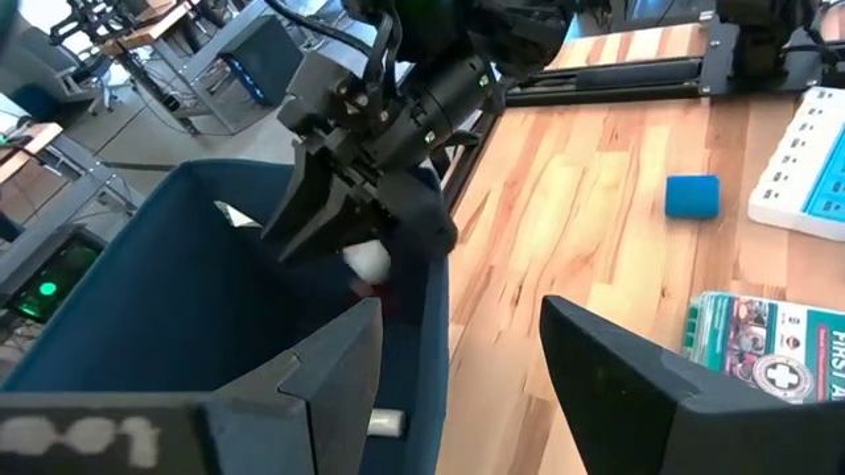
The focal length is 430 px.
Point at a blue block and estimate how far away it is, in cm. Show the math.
Pixel: (691, 189)
Edge pixels: (691, 176), (691, 218)
Size in pixels = 218 - 176 = 42 px
Physical size ≈ 4.9 cm
Depth = focal length × physical size / size in pixels = 430 × 4.9 / 42 = 50.2 cm
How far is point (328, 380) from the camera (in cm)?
6.5
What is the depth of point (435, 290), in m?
0.286
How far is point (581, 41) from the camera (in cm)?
80.2
